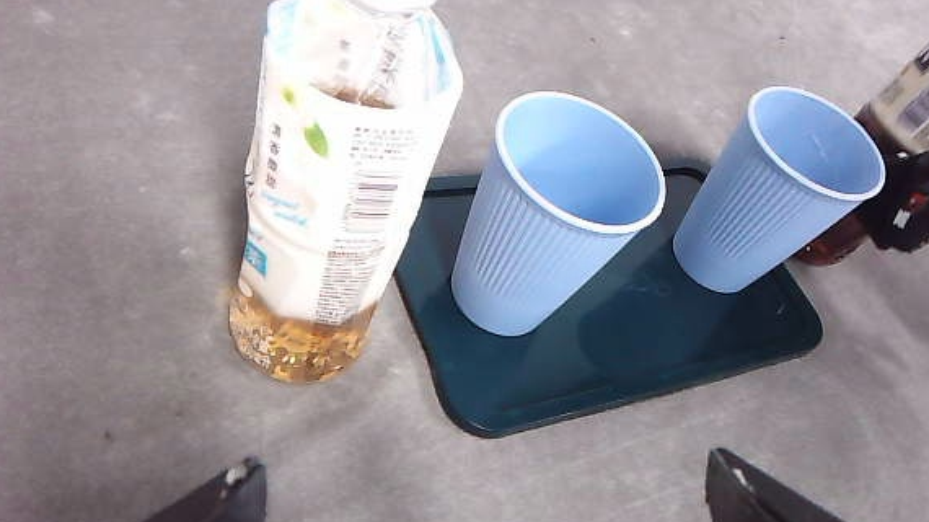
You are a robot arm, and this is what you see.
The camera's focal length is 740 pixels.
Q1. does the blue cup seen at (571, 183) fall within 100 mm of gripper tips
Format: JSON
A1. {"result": false}

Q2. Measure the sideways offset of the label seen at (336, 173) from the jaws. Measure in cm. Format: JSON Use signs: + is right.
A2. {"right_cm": -4.8}

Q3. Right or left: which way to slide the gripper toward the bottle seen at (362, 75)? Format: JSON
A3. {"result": "left"}

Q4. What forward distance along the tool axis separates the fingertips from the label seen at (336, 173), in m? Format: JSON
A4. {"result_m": 0.125}

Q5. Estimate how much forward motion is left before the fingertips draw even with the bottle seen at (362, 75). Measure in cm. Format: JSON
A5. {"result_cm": 12.2}

